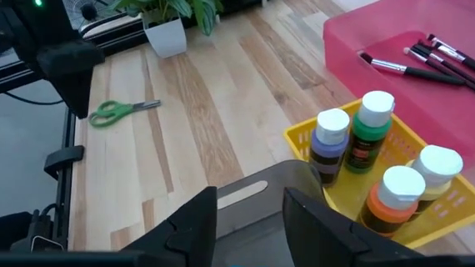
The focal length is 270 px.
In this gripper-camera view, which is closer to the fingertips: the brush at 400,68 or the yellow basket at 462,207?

the yellow basket

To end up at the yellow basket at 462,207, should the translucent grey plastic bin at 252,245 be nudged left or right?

right

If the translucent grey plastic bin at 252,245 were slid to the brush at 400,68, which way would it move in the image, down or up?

up

